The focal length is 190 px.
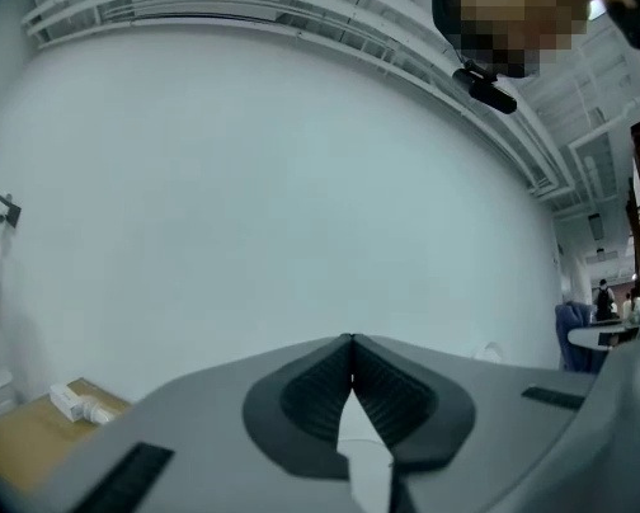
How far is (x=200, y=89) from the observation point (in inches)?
24.18

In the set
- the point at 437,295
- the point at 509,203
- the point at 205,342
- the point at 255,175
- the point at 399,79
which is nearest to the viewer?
the point at 205,342

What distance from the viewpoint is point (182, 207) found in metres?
0.547

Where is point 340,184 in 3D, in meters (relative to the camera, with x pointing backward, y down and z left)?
(-0.690, -0.272, -0.076)

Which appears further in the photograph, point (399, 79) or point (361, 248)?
point (399, 79)

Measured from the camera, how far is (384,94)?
88.1cm

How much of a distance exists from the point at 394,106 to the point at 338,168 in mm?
674

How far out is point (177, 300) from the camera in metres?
0.504

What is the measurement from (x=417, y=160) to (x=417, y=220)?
0.354m

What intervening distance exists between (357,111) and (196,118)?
0.736 meters

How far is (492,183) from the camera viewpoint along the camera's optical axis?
101.4cm

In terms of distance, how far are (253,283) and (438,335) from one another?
0.735 m

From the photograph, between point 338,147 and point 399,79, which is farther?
point 399,79

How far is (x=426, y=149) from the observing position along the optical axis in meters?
0.869

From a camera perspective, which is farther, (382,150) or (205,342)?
(382,150)

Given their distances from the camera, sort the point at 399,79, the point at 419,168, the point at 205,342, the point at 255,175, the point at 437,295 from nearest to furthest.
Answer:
the point at 205,342, the point at 255,175, the point at 437,295, the point at 419,168, the point at 399,79

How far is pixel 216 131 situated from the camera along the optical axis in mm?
609

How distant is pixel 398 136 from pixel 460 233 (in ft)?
1.980

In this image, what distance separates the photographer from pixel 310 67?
2.567 feet

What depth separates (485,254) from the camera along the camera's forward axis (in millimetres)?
843

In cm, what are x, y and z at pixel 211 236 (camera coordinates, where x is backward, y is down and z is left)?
(-55.8, -5.6, 33.3)

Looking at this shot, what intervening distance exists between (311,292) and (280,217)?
0.856 ft

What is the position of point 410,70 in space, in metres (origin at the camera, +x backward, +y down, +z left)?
(-0.839, -1.231, -0.561)
